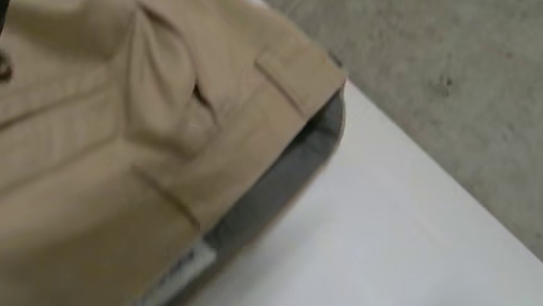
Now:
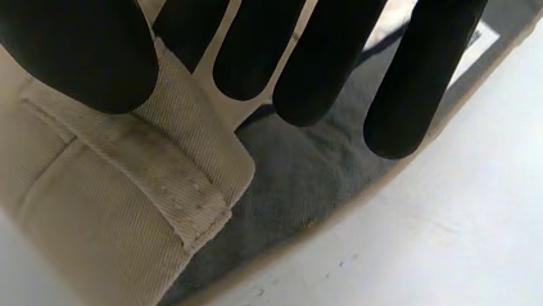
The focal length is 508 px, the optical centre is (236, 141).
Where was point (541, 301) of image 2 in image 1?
out of view
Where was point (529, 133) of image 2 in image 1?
out of view
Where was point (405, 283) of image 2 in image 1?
out of view
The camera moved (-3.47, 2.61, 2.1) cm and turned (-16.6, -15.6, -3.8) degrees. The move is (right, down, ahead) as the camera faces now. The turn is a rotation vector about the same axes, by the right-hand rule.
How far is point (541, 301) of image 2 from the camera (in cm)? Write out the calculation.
Match in image 1: out of view, so can't triangulate
Depth: about 20.6 cm
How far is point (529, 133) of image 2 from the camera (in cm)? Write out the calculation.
Match in image 1: out of view, so can't triangulate
Depth: about 25.5 cm
